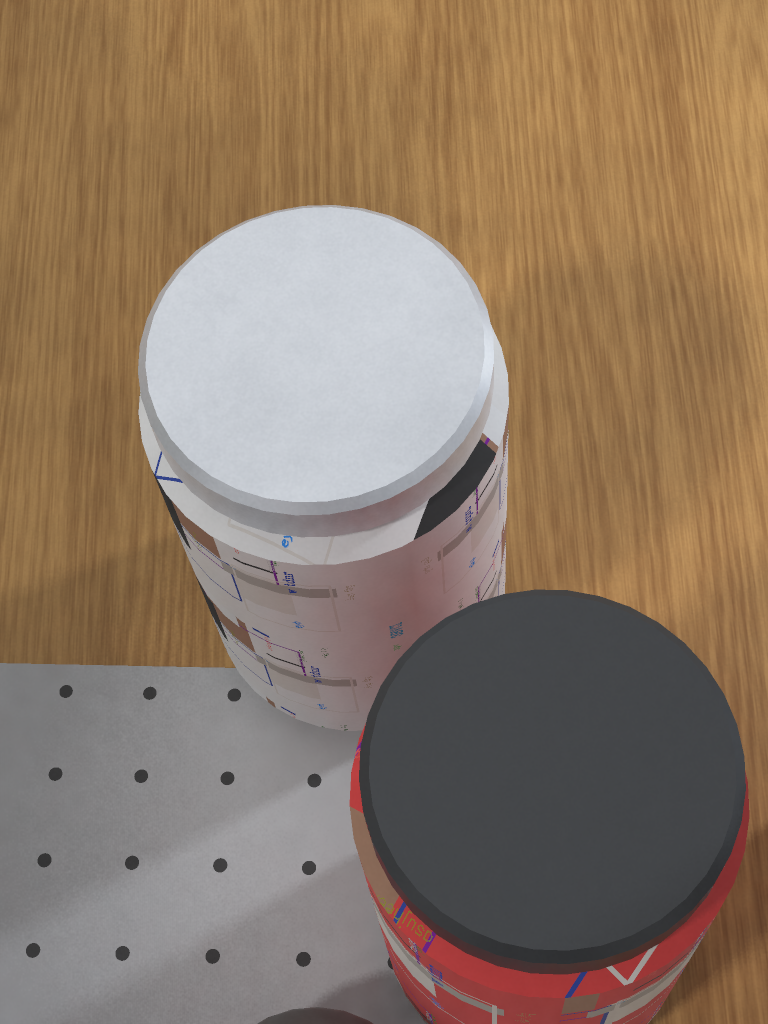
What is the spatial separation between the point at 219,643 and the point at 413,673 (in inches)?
6.71

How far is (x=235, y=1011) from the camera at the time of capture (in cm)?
43.8

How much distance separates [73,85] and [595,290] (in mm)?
193

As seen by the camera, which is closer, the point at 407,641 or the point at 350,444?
the point at 350,444

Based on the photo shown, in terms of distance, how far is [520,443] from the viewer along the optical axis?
50.4cm

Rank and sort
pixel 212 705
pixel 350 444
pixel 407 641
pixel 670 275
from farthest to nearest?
pixel 670 275 > pixel 212 705 > pixel 407 641 > pixel 350 444

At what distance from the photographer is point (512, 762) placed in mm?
312

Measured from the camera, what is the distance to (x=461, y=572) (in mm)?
392

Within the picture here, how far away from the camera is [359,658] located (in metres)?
0.409

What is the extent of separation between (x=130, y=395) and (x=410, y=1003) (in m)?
0.203

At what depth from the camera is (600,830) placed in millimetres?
306

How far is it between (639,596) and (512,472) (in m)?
0.054

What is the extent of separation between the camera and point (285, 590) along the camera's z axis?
14.63 inches

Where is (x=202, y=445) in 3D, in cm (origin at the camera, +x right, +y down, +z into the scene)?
(-3.8, -1.4, 34.7)

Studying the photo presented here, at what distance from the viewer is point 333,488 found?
0.341 meters

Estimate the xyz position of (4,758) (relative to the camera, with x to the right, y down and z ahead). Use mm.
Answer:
(-106, 69, 470)

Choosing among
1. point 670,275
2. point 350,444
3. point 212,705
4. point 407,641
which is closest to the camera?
point 350,444

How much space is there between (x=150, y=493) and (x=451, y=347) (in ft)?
0.574

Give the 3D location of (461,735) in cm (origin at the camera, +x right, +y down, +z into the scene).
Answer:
(1.5, 4.2, 31.5)

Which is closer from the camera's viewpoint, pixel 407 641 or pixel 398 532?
pixel 398 532

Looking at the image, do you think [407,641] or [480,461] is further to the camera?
[407,641]

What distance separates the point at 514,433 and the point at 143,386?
17.5 cm

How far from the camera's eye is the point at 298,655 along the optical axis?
1.347 ft
